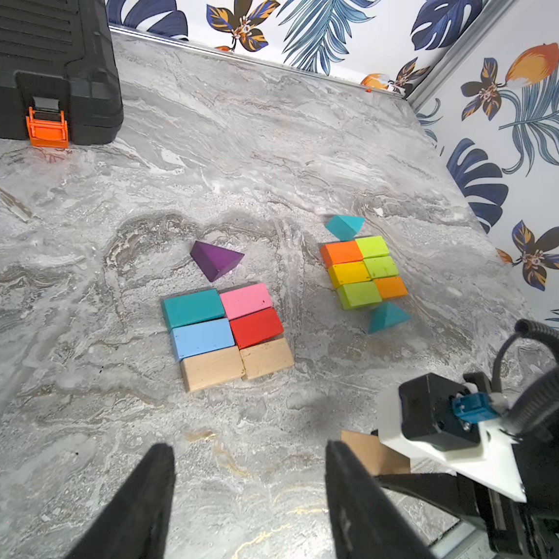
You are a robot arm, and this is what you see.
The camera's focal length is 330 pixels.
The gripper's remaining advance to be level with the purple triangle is 11.1 inches.
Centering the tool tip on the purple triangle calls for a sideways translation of 1.5 inches left.
